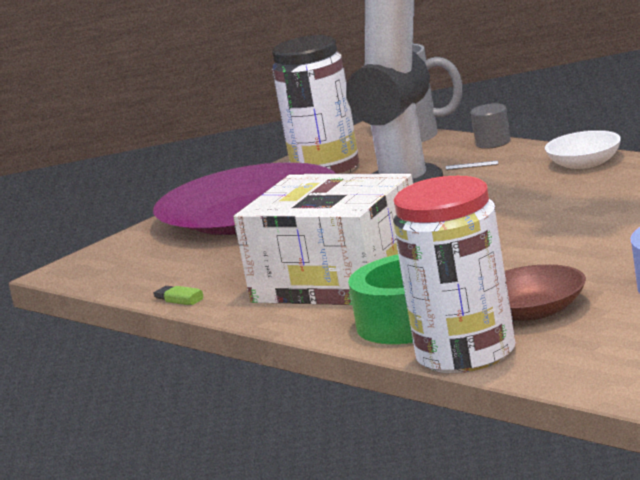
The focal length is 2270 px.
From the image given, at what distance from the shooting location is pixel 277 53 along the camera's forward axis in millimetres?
2505

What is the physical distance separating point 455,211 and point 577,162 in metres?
0.521

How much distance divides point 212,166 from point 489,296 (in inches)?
148.72

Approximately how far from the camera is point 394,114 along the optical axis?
233.3cm

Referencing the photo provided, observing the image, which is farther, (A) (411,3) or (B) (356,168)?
(B) (356,168)

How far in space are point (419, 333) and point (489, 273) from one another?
0.271 feet

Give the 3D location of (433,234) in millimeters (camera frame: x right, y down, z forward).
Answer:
(95, -5, 1910)

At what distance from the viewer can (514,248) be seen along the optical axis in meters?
2.227

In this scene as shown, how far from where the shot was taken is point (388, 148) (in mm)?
2364

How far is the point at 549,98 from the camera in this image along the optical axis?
18.839 feet

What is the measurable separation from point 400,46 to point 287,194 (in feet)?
0.726

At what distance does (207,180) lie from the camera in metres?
2.541

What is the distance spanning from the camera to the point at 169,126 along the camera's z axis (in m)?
5.942

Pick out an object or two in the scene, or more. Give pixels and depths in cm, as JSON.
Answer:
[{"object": "jar", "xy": [453, 274], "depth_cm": 192.1}, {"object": "plate", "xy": [225, 195], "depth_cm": 252.4}]

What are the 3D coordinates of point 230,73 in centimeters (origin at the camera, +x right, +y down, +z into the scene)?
(-23.3, -43.4, 591.7)

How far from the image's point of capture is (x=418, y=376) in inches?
77.77

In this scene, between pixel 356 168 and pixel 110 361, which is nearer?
pixel 356 168
